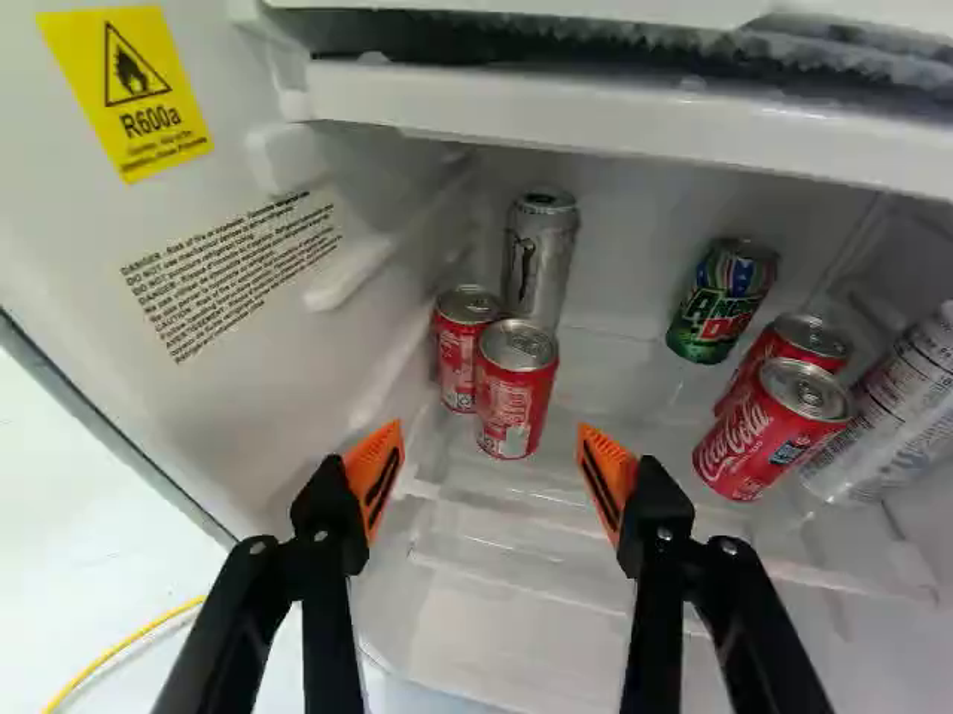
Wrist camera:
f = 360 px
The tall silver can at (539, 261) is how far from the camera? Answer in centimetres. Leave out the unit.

31.0

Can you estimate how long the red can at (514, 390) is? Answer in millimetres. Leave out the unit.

113

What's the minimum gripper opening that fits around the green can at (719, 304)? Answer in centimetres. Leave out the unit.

6.8

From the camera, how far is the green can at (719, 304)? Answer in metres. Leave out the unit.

0.341

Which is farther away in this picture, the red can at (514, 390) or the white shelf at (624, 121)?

red can

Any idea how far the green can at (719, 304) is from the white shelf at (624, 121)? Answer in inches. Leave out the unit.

11.8

